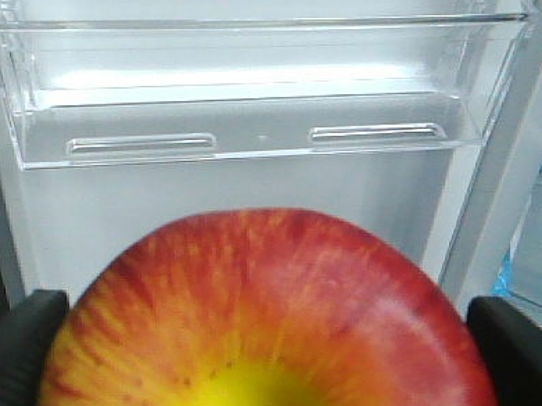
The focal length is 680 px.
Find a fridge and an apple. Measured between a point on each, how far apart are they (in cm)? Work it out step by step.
Fridge: pixel (358, 42), depth ~ 41.5 cm
Apple: pixel (262, 367), depth ~ 9.3 cm
Offset across the image ~ 11.8 cm
Depth offset = 41.5 - 9.3 = 32.2 cm
Distance = sqrt(offset across the image**2 + depth offset**2) = sqrt(11.8**2 + 32.2**2) = 34.3 cm
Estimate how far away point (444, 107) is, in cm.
42.3
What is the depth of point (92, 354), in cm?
9.3
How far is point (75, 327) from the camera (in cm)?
9.7
